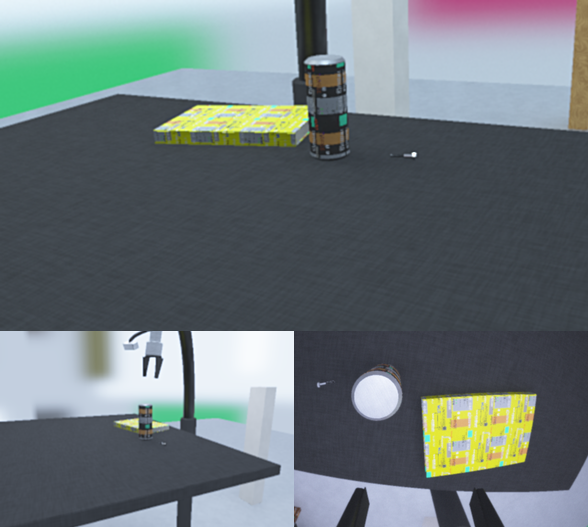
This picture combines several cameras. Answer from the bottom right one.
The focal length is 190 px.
the can left or right of hand ... left
the bolt left/right of gripper ... left
sideways offset of the book from fingertips (cm; use signs: + is right) ... +10.7
depth to the bolt (cm) ... 28.9
